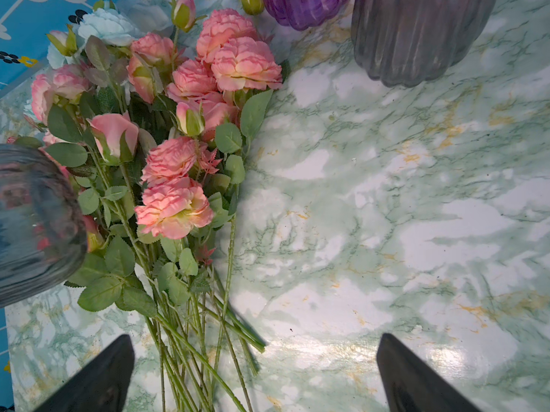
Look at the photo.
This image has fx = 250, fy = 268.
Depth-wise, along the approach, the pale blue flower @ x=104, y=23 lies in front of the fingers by 261 millimeters.
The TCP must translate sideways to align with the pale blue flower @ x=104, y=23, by 160 millimeters left.
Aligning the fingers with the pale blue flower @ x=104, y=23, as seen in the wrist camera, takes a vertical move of 132 millimeters up.
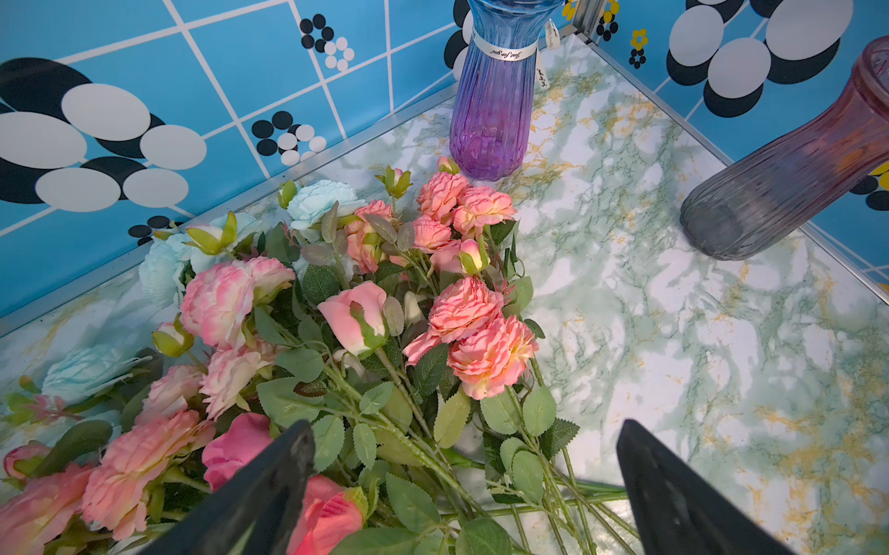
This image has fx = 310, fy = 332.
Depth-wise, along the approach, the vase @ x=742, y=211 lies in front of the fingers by 279 millimeters.
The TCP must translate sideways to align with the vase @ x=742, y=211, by 324 millimeters right.
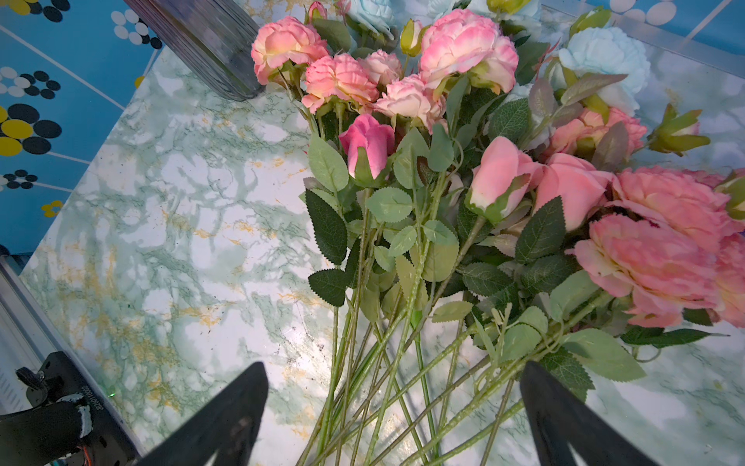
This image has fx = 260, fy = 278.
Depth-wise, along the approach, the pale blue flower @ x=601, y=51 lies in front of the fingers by 163 millimeters.
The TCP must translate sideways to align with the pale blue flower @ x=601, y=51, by 155 millimeters right.
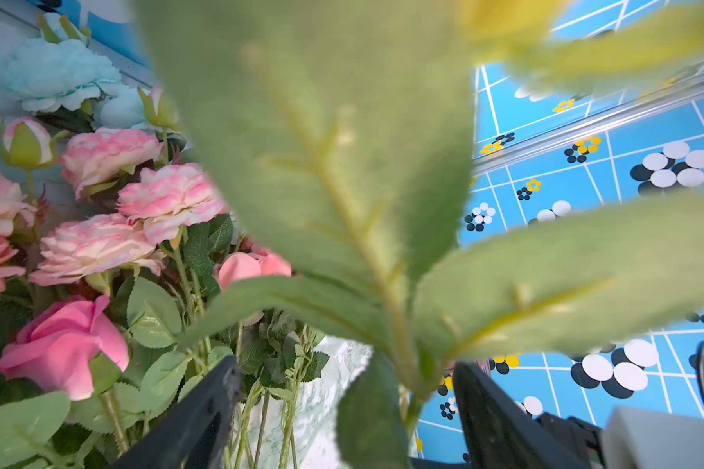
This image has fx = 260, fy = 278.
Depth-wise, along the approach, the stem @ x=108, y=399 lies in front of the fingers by 44 millimeters.
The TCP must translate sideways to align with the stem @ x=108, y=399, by 156 millimeters left.
